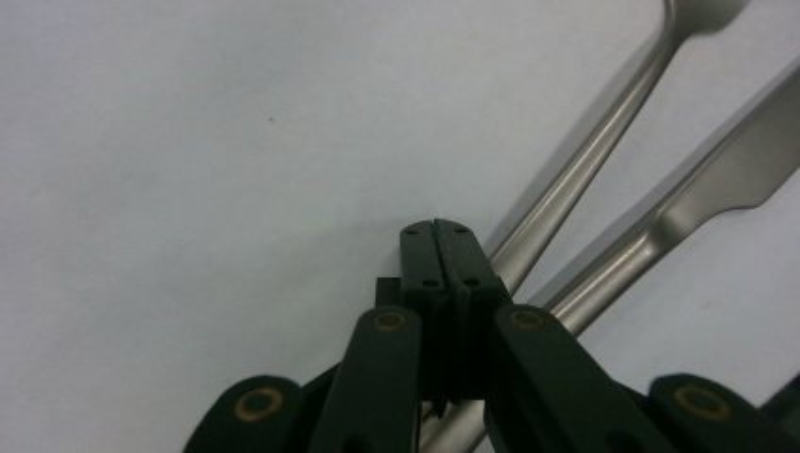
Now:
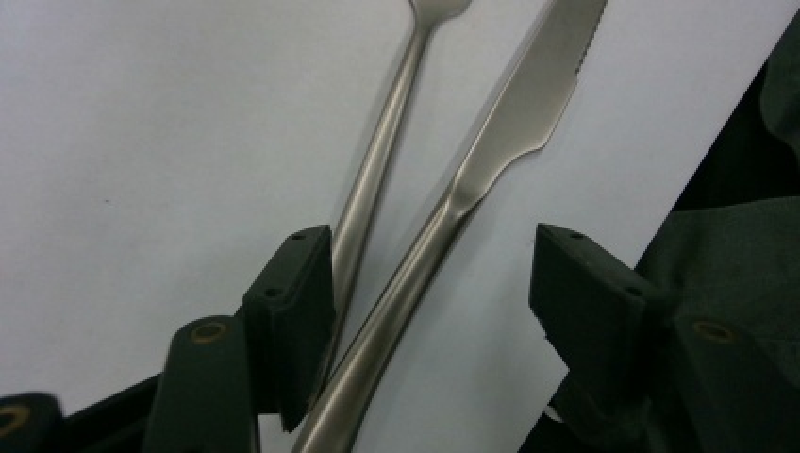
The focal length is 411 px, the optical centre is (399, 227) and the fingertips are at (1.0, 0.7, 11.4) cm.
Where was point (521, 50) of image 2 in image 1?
[766, 93]
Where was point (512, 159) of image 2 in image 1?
[721, 209]
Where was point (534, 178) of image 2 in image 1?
[733, 235]
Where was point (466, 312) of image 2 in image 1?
[615, 361]
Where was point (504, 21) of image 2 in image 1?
[758, 56]
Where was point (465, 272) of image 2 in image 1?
[629, 316]
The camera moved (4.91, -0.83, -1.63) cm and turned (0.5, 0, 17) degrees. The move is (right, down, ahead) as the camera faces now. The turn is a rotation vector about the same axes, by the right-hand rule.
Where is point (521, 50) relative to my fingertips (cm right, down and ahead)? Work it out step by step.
Same point in image 1: (766, 93)
Lens distortion: small
With the camera's turn undone = (766, 93) rotated by (-0.5, 0, -17) degrees = (710, -4)
Parallax in x = 710 - 521 = 189 px
Pixels from centre = 710 - 399 = 311 px
Depth = (focal length * move right - pixels from centre * move ahead) / parallax = (411 * 4.91 - 311 * (-1.63)) / 189 = (2018.01 - (-506.93)) / 189 = 2524.94 / 189 = 13.4 cm
Right of the camera = (x - centre x) * depth / focal length = (521 - 399) * 13.4 / 411 = 4.0 cm
Down from the camera = (y - centre y) * depth / focal length = (50 - 227) * 13.4 / 411 = -5.8 cm
Offset = (right, down, depth) - fingertips = (4.0, -5.8, 13.4) - (1.0, 0.7, 11.4) = (3.0, -6.5, 2.0) cm
Is that point where the fingertips would close? no
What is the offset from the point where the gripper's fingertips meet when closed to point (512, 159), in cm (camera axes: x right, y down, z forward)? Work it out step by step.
Same point in image 1: (721, 209)
Lens distortion: small
With the camera's turn undone = (721, 209) rotated by (-0.5, 0, -17) degrees = (702, 119)
Parallax in x = 702 - 512 = 190 px
Pixels from centre = 702 - 399 = 303 px
Depth = (focal length * move right - pixels from centre * move ahead) / parallax = (411 * 4.91 - 303 * (-1.63)) / 190 = (2018.01 - (-493.89)) / 190 = 2511.9 / 190 = 13.2 cm
Right of the camera = (x - centre x) * depth / focal length = (512 - 399) * 13.2 / 411 = 3.6 cm
Down from the camera = (y - centre y) * depth / focal length = (159 - 227) * 13.2 / 411 = -2.2 cm
Offset = (right, down, depth) - fingertips = (3.6, -2.2, 13.2) - (1.0, 0.7, 11.4) = (2.6, -2.9, 1.8) cm
Is that point where the fingertips would close? no
